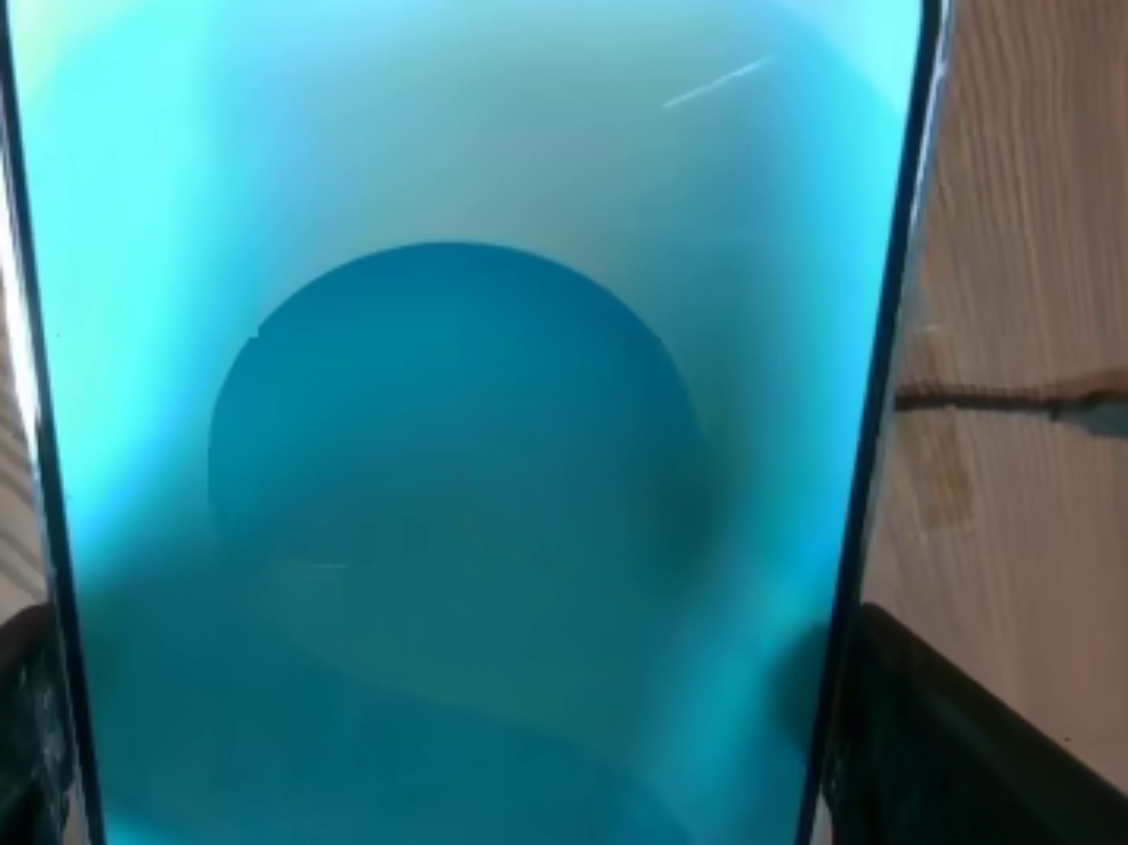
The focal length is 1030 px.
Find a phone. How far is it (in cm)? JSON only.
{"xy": [464, 140], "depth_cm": 7.6}
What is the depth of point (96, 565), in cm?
8.7
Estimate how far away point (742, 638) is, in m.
0.088
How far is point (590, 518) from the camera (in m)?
0.084
